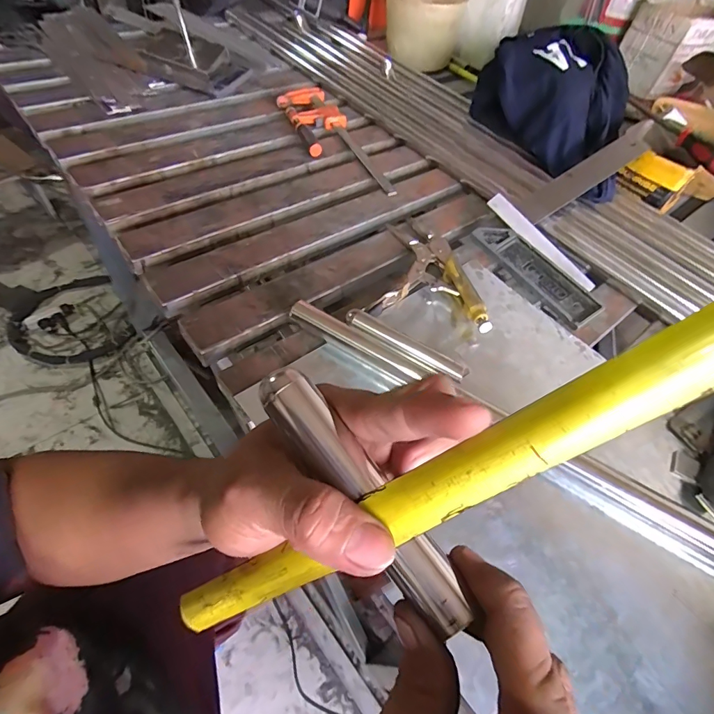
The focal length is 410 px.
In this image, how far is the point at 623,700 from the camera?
0.275 meters

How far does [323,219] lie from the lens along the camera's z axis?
0.535 meters

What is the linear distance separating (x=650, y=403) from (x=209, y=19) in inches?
44.73

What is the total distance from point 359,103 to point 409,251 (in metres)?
0.377

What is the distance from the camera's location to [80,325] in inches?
55.13

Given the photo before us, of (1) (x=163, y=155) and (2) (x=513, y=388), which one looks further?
(1) (x=163, y=155)

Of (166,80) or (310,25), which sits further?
(310,25)

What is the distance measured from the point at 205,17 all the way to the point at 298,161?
22.76 inches

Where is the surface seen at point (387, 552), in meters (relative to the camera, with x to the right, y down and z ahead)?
(0.011, 0.074, 0.156)

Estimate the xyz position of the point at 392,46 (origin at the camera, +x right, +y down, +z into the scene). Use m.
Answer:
(0.071, -0.617, 0.819)

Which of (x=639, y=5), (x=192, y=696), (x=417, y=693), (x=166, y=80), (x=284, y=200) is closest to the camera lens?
(x=417, y=693)

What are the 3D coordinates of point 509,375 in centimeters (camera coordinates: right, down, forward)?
(15.9, 1.9, 43.2)

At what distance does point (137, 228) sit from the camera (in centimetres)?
49.0

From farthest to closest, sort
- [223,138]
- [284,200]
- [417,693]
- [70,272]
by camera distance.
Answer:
[70,272]
[223,138]
[284,200]
[417,693]

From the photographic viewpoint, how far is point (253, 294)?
0.438 m

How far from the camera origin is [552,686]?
0.465 ft

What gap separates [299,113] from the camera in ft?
2.139

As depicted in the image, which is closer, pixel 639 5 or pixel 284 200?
pixel 284 200

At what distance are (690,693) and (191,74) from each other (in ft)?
3.176

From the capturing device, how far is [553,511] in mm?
345

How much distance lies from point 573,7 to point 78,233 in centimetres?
171.6

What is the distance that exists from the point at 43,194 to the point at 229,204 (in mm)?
1631

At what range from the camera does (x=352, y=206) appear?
0.557 metres
